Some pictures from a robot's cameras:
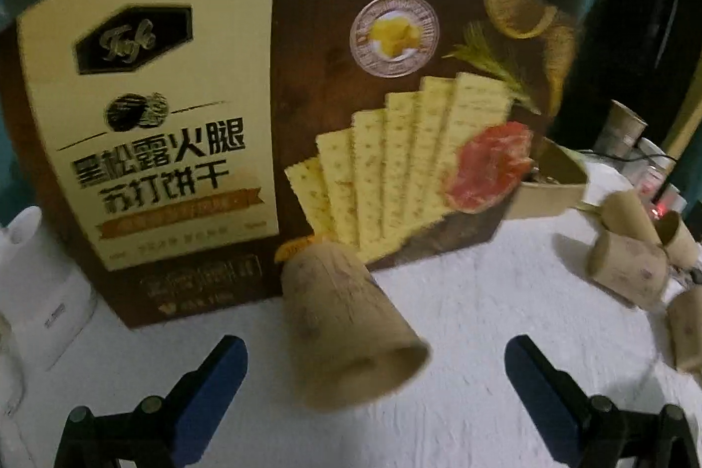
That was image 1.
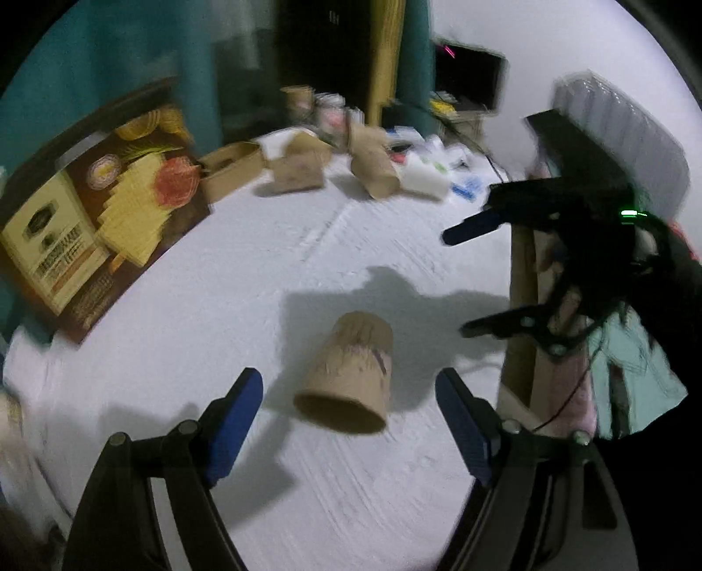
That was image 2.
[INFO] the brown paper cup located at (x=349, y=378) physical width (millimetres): 60
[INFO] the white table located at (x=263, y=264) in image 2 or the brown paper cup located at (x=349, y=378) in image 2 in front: brown paper cup
